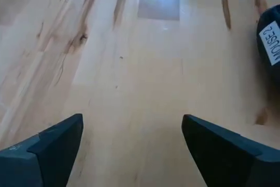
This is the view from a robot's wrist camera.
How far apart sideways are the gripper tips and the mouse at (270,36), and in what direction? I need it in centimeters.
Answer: 10.6 cm to the right.
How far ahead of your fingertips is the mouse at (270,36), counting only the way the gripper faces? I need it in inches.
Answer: ~1.4 in.
